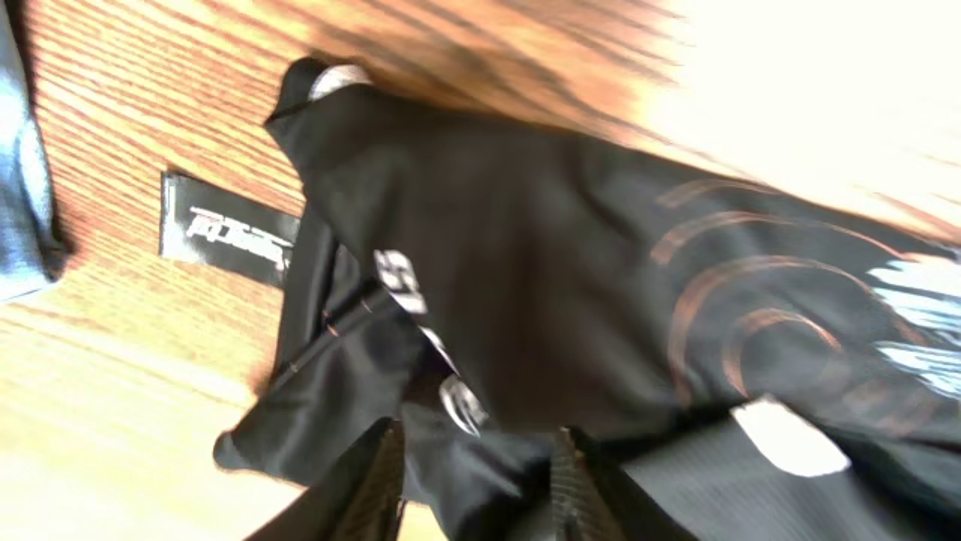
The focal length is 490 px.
Sorting detections by x descending, would the small black label located at (225,232) come before or after an object sitting exactly at the image centre? -> after
To slide the small black label located at (225,232) toward the centre of the photo, which side of it should I push, right or left? -> left
